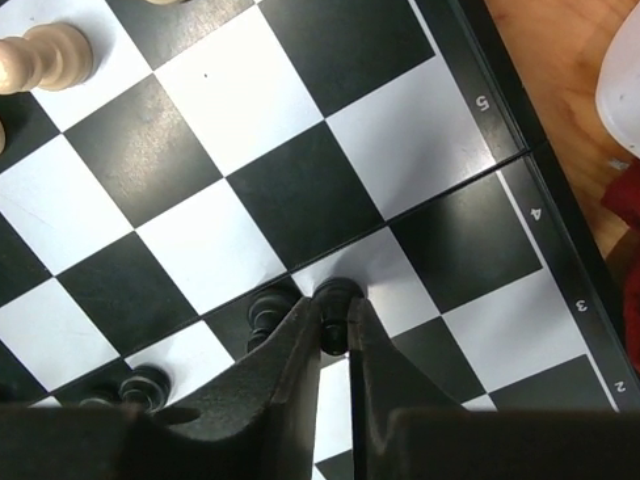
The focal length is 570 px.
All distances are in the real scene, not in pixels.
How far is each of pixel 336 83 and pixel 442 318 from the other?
7.2cm

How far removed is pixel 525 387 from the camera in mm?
167

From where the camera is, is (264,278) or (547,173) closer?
(547,173)

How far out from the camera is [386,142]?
14.3 centimetres

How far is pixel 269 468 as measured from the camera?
2.52 inches

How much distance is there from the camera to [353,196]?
5.91 inches

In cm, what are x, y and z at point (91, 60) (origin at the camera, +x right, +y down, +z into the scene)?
(-5.7, -4.5, 14.4)

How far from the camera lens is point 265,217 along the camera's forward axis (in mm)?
156

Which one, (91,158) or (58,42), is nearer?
(58,42)

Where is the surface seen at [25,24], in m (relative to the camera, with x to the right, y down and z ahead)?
(-0.073, -0.053, 0.143)

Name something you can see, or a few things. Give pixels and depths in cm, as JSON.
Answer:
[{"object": "board", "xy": [450, 41], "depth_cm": 13.2}]

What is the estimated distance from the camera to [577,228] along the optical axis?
0.479ft

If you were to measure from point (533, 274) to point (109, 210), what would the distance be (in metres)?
0.12

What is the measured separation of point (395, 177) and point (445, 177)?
0.01m

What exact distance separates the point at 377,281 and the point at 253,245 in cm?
3.6

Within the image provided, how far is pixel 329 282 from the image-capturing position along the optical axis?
0.16 m

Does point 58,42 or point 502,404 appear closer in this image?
point 58,42

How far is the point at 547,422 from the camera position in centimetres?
3.2
